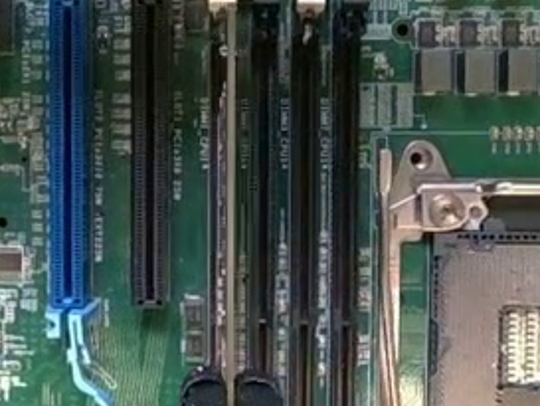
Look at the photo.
> Could you check if the long thin green ram stick seen at (224, 183) is closer to the camera than 50 centimeters?
Yep
> Say how far the point at (368, 62) is from the long thin green ram stick seen at (224, 183).
Approx. 4.7 centimeters
> How far is the point at (8, 270) from me, looking through this camera?
Approx. 19.9 centimeters
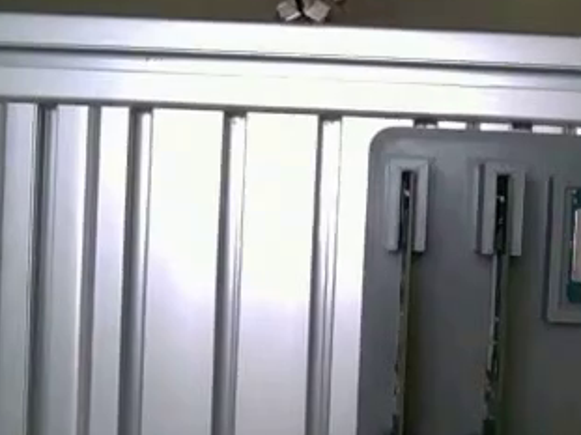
> Could you check if the point at (73, 239) is closer to the camera than 20 centimeters?
Nope
> Say how far the point at (213, 340) is from the point at (73, 239).
Approx. 7.2 centimeters
> How far is the point at (213, 340) from me, looking through this camera?
Approx. 31.2 centimeters
